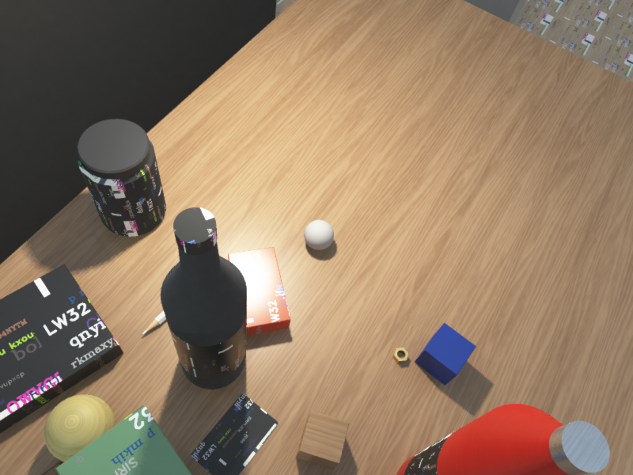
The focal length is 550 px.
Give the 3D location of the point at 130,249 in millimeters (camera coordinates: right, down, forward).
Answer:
(-240, 16, 705)

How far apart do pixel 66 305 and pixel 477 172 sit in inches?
23.60

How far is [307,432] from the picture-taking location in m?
0.575

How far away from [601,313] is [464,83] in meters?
0.433

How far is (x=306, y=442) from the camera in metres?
0.570

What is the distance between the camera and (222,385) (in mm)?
623

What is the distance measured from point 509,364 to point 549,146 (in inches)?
15.28

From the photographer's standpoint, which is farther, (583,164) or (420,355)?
(583,164)

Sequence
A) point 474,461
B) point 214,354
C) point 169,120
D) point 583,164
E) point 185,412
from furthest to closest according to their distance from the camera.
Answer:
point 583,164 > point 169,120 > point 185,412 > point 214,354 > point 474,461

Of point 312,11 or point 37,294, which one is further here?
point 312,11

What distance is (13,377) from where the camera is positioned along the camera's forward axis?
58.2cm

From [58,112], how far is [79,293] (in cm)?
39.1

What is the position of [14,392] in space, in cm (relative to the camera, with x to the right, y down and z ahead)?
(-31.7, 16.2, 57.4)

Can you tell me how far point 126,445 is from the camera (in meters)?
0.395

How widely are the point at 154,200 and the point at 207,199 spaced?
0.094m

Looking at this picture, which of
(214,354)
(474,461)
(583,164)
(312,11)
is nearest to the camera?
(474,461)

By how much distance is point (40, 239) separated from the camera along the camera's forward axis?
69.7 centimetres

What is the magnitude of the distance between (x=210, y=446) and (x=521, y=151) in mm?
633

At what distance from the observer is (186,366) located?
22.73 inches

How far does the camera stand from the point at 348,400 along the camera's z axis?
641 mm

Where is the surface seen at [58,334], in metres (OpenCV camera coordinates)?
(-0.288, 0.108, 0.610)

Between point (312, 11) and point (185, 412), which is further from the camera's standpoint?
point (312, 11)

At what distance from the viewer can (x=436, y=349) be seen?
63.7 cm
